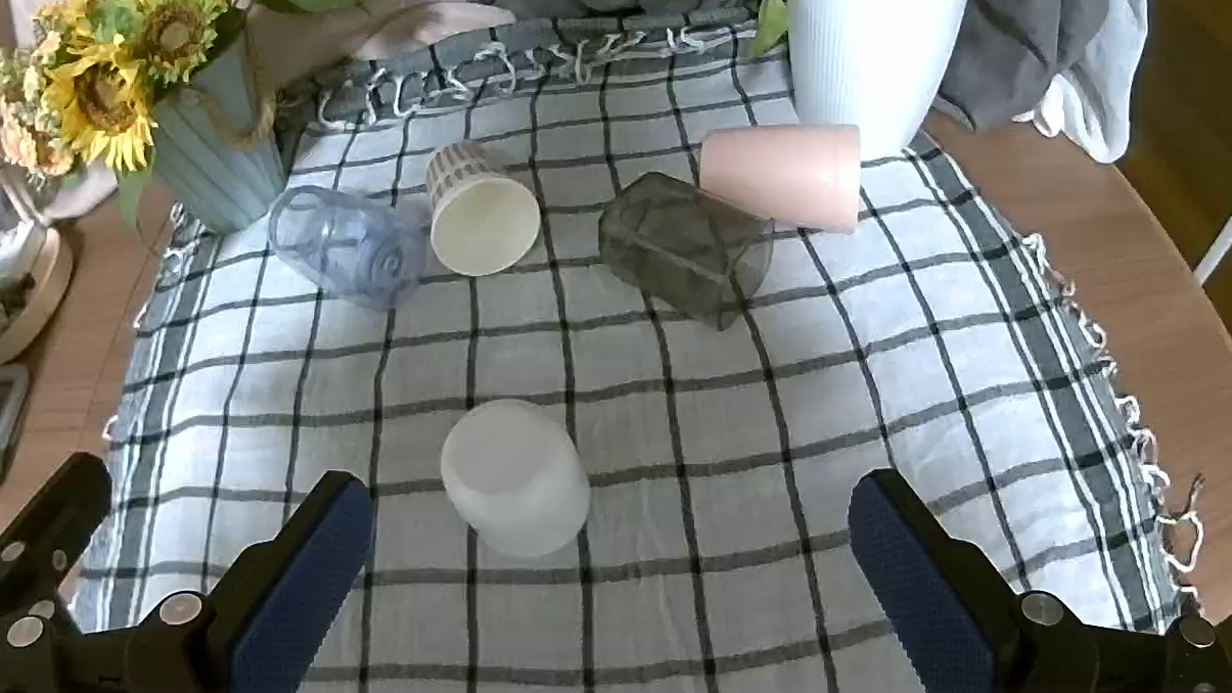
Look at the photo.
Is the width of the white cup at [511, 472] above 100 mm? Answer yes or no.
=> no
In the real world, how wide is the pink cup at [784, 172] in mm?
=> 64 mm
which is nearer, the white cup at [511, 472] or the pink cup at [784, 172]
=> the white cup
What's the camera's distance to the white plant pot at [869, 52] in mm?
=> 389 mm
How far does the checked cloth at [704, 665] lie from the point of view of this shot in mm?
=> 262 mm
